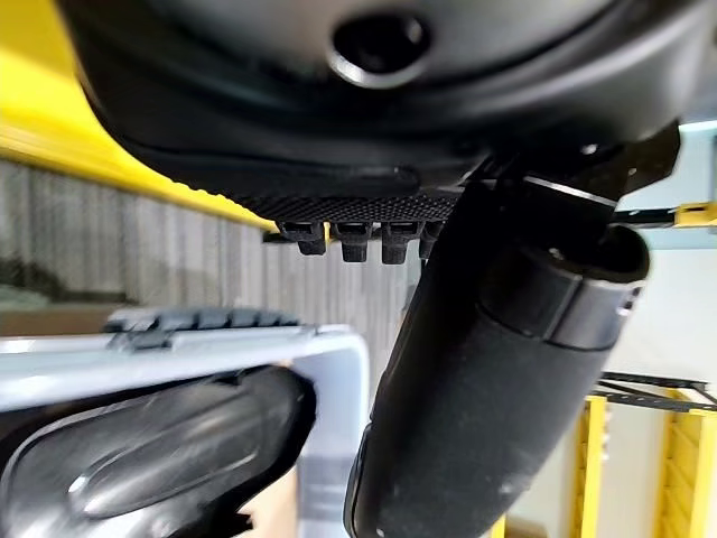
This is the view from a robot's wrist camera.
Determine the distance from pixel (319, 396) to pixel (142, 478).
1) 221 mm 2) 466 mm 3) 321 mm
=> 1) 221 mm
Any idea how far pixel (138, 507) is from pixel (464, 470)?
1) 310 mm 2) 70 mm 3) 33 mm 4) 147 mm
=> 1) 310 mm
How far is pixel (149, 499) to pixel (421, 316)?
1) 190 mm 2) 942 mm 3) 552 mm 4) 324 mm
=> 4) 324 mm
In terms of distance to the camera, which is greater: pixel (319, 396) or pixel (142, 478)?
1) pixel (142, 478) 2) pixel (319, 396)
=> 2) pixel (319, 396)
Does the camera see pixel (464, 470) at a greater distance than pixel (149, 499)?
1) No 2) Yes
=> 1) No
